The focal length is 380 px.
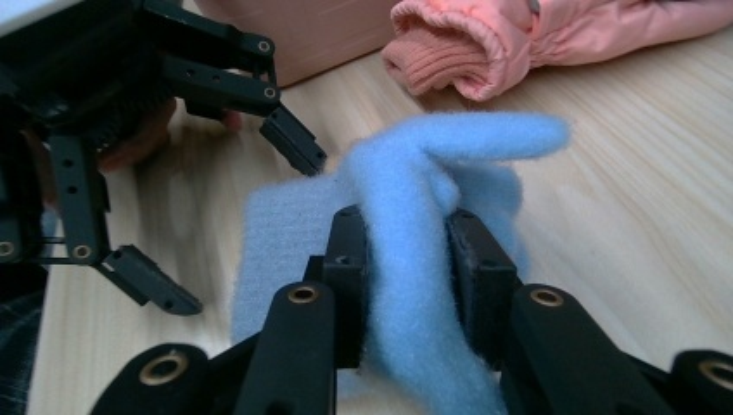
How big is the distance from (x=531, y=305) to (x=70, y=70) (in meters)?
0.172

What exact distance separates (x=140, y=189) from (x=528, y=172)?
0.717 ft

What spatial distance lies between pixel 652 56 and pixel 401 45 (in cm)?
13.8

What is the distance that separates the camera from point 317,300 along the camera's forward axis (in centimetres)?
6.8

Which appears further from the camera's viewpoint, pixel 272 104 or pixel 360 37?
pixel 360 37

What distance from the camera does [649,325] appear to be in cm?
13.2

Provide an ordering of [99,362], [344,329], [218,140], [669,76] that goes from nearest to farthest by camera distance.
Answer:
[344,329]
[99,362]
[669,76]
[218,140]

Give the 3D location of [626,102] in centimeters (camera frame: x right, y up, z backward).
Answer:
(13.1, 5.2, -18.8)

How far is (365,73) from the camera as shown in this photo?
24.3 centimetres

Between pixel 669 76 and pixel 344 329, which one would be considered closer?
pixel 344 329

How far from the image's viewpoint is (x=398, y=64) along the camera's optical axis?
189 mm

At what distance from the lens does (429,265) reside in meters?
0.084

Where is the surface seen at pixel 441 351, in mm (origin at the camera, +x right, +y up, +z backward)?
(16, -30, -77)

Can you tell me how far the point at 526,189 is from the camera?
172 millimetres

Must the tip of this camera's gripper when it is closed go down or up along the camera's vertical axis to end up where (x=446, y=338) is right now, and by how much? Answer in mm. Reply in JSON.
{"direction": "down", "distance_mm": 21}

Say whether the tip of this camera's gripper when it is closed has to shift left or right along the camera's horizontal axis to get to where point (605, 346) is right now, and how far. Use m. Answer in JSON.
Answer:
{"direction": "right", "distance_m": 0.027}

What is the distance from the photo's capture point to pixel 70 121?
0.462 ft

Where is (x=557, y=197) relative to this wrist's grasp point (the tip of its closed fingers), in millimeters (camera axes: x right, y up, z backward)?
(76, 11, -54)

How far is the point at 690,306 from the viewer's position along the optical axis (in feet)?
0.435

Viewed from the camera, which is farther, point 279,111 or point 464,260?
point 279,111

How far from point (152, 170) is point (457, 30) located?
19.5 centimetres

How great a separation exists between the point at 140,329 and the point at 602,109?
248 mm

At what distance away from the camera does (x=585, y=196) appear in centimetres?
16.4

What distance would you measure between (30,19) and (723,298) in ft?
0.820

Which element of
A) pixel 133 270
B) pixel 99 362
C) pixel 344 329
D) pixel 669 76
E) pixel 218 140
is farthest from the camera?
pixel 218 140

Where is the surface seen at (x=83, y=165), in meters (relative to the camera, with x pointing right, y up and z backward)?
(-0.105, 0.016, -0.139)

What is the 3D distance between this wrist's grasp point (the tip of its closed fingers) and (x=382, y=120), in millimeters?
118
